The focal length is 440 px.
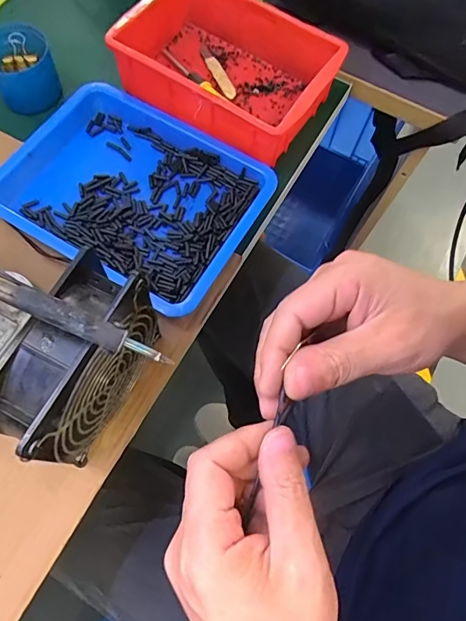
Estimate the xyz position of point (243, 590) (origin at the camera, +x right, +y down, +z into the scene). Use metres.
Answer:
(0.004, 0.122, 0.188)

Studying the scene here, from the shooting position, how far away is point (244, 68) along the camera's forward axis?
480 millimetres

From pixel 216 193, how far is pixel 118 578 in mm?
387

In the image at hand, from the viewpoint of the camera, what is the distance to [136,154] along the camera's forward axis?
0.431m

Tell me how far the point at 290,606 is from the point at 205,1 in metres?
0.533

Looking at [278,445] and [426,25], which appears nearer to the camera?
[278,445]

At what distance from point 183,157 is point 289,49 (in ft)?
0.558

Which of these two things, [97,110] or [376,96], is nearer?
[97,110]

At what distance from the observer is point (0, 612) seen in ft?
0.947

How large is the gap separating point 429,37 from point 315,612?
21.59 inches

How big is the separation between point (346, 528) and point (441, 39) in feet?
1.733

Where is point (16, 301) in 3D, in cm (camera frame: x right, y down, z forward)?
(-10.7, -0.4, 21.2)

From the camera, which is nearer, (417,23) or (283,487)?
(283,487)

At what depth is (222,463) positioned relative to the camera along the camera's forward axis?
0.217 metres

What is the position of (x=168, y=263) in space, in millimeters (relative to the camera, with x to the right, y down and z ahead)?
(-57, -42, 385)

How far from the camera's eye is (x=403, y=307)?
23.9 cm

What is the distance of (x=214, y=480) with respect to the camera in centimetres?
21.1

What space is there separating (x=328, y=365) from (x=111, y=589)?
13.79 inches

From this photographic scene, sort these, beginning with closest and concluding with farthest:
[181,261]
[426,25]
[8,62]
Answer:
[181,261] → [8,62] → [426,25]

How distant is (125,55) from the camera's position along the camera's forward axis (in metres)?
0.407

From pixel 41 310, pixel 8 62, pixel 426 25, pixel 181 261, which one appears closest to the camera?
pixel 41 310

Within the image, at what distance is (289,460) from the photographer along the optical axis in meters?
0.222

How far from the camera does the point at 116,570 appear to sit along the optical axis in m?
0.420
